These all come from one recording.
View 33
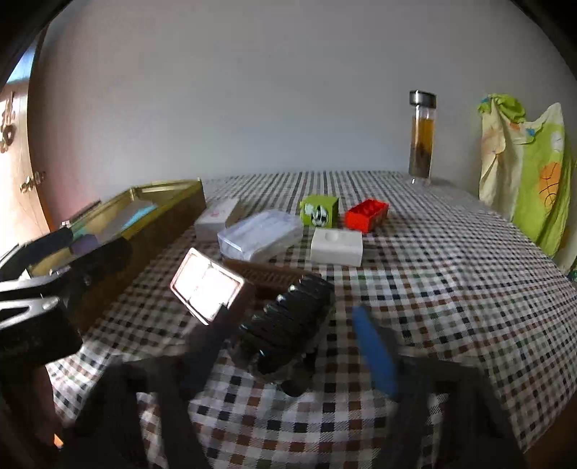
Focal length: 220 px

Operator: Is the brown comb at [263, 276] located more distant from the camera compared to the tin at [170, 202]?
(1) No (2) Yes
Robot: 1
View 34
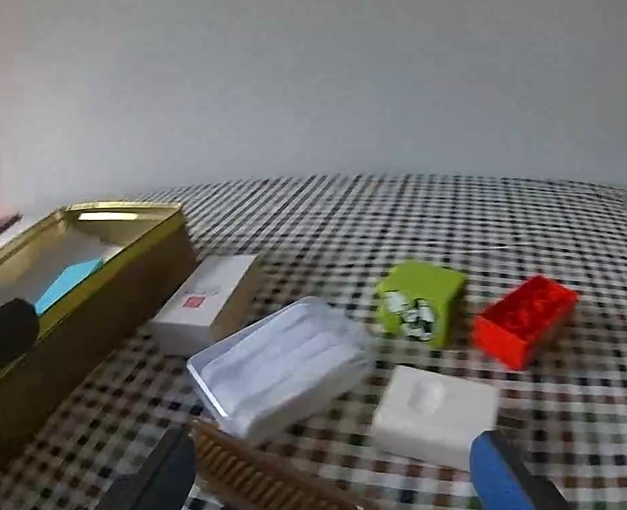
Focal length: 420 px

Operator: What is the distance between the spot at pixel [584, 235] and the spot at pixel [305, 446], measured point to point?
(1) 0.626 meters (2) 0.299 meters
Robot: 2
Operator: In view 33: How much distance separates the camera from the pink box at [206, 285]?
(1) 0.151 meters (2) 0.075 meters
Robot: 1
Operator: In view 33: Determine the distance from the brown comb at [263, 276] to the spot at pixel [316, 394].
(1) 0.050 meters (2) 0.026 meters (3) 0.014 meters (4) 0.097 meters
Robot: 4
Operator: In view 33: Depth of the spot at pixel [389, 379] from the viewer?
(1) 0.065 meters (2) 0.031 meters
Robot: 1
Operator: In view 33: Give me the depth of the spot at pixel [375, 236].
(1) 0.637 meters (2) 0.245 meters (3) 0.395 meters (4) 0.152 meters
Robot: 2
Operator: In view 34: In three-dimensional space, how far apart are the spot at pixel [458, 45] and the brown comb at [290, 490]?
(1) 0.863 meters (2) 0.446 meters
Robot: 2
